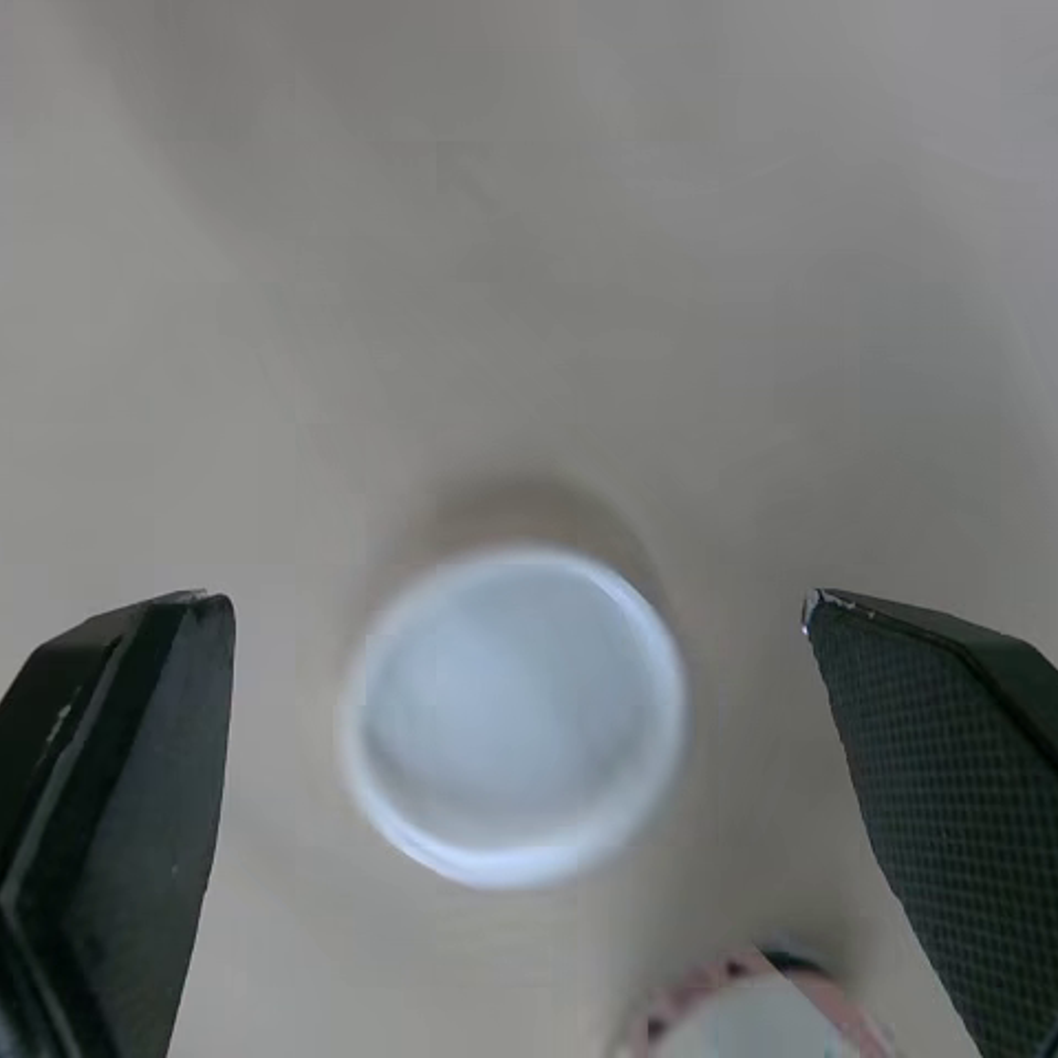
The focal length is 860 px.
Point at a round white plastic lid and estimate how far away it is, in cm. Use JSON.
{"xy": [514, 713], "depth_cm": 15.5}
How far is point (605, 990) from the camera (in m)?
0.166
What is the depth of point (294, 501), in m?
0.143
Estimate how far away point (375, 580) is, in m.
0.148
